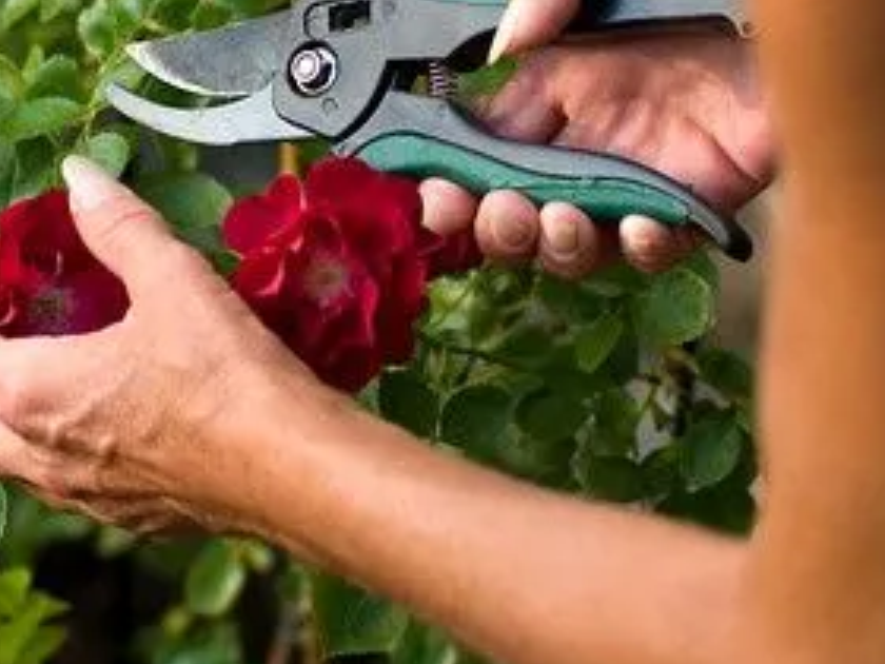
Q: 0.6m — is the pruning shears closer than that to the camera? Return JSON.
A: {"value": false}
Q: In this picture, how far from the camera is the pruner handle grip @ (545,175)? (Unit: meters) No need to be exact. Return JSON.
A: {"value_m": 1.4}
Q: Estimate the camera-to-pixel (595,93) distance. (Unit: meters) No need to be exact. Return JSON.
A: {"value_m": 1.5}
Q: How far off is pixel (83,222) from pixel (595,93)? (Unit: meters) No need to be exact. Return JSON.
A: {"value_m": 0.2}
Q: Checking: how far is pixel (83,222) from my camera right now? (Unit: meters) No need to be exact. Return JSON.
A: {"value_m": 1.4}
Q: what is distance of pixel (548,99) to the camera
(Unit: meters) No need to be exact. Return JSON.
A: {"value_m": 1.5}
